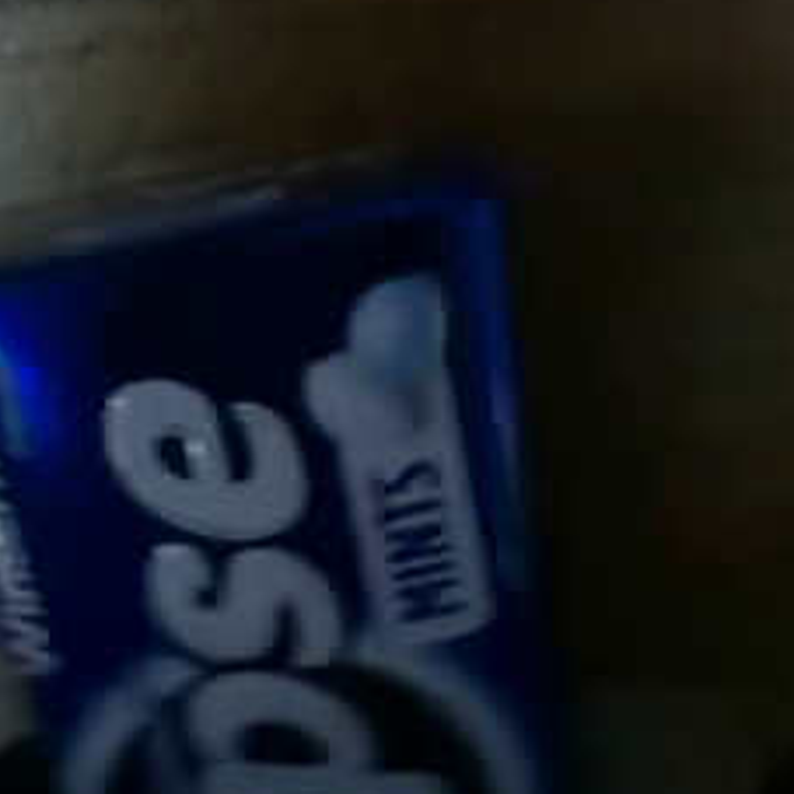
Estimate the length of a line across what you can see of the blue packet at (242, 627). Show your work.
Actual span ≈ 3.4 cm
Opposite edges: (9, 660), (529, 587)
Span in pixels = √((529 − 9)² + (660 − 587)²) = 525 px
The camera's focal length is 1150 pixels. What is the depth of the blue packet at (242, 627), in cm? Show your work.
Distance = focal length × actual span ÷ span in pixels = 1150 × 3.4 ÷ 525 = 7.4 cm
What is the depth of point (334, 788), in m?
0.077
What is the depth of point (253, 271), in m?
0.067
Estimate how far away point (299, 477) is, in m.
0.070
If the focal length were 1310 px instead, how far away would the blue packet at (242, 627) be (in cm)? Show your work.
Distance = focal length × actual span ÷ span in pixels = 1310 × 3.4 ÷ 525 = 8.5 cm
